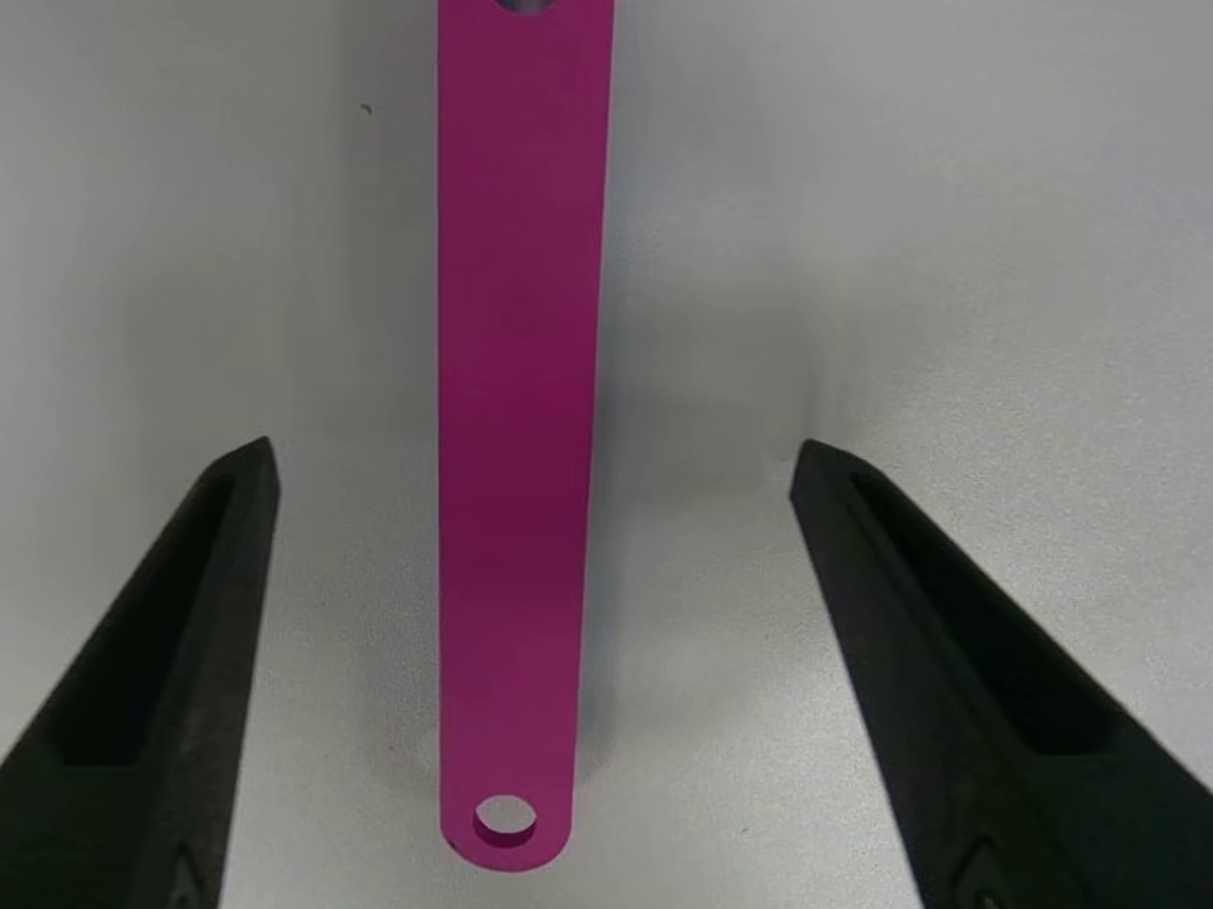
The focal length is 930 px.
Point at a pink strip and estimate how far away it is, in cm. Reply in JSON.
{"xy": [525, 62], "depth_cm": 9.8}
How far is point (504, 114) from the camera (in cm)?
10.0
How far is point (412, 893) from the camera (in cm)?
16.2
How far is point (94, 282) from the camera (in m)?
0.133
